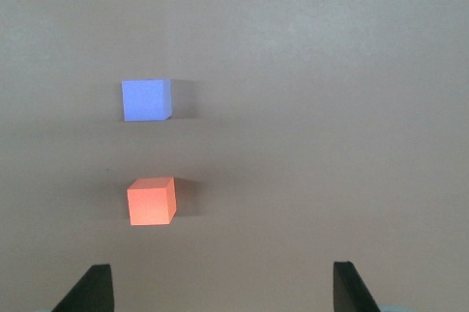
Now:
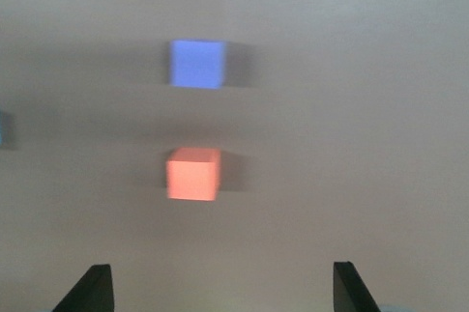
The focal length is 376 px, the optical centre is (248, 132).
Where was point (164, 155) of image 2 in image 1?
[124, 186]
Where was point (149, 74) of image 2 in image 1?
[105, 114]
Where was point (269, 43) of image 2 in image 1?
[209, 77]
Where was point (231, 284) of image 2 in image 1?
[201, 309]
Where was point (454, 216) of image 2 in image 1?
[397, 217]
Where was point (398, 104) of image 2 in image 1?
[330, 119]
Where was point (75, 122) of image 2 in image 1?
[40, 164]
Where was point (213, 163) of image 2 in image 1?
[170, 188]
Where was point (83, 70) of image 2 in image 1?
[45, 116]
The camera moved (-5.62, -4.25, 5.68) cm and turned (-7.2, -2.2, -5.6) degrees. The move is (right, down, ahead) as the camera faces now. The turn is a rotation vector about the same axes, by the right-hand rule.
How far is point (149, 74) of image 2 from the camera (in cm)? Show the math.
In image 1: (105, 114)
Lens distortion: small
With the camera's turn undone = (105, 114) rotated by (7.2, 2.2, 5.6) degrees = (124, 53)
Disparity in x = 124 − 149 = -25 px
Pixels from centre = 124 − 248 = -124 px
Depth = (focal length × move right − pixels from centre × move ahead) ÷ disparity = (376 × (-5.62) − (-124) × 5.68) ÷ (-25) = (-2113.12 − (-704.32)) ÷ (-25) = -1408.8 ÷ (-25) = 56.4 cm
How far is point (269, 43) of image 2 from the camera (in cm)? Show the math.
In image 1: (209, 77)
Lens distortion: small
With the camera's turn undone = (209, 77) rotated by (7.2, 2.2, 5.6) degrees = (231, 25)
Disparity in x = 231 − 269 = -38 px
Pixels from centre = 231 − 248 = -17 px
Depth = (focal length × move right − pixels from centre × move ahead) ÷ disparity = (376 × (-5.62) − (-17) × 5.68) ÷ (-38) = (-2113.12 − (-96.56)) ÷ (-38) = -2016.56 ÷ (-38) = 53.1 cm
